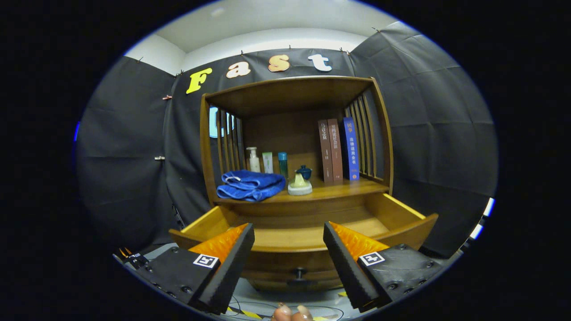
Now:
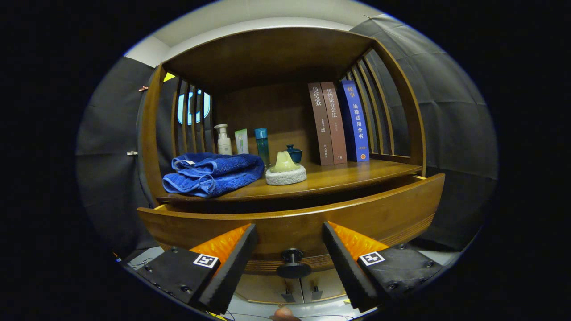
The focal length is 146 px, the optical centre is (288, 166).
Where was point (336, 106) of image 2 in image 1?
[337, 139]
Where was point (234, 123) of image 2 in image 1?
[260, 143]
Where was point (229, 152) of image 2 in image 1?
[258, 169]
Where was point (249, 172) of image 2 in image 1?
[276, 186]
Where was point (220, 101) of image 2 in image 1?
[248, 124]
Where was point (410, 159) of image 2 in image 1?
[383, 181]
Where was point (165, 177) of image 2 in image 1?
[219, 188]
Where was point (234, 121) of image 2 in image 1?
[260, 141]
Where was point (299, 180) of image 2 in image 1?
[308, 193]
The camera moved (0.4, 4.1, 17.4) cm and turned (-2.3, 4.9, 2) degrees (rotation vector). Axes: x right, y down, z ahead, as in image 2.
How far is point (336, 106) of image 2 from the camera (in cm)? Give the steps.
Same point in image 1: (337, 139)
Lens distortion: too large to triangulate
Estimated depth ≈ 34.4 cm
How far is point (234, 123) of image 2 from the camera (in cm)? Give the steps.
Same point in image 1: (260, 143)
Lens distortion: too large to triangulate
Estimated depth ≈ 50.2 cm
